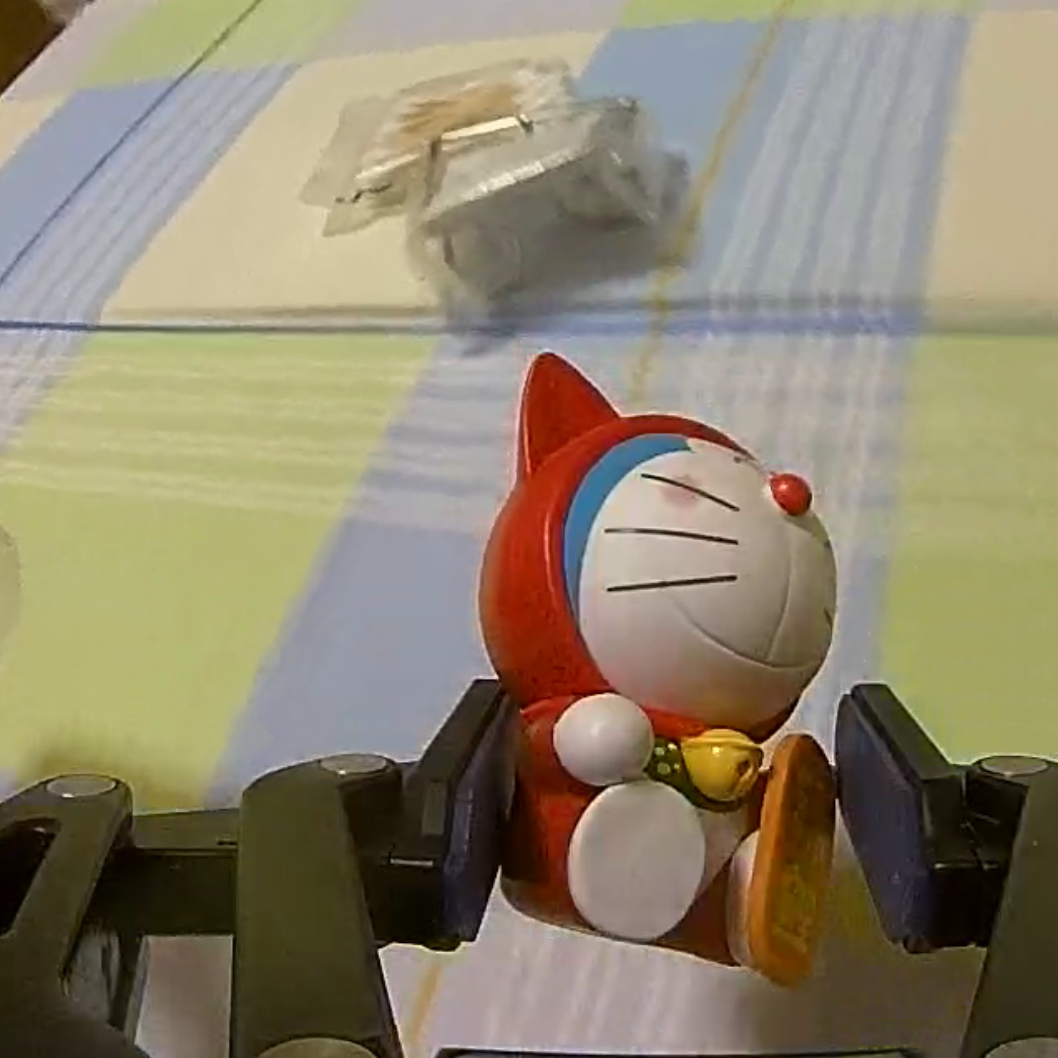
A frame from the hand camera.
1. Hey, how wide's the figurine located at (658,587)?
3.5 centimeters
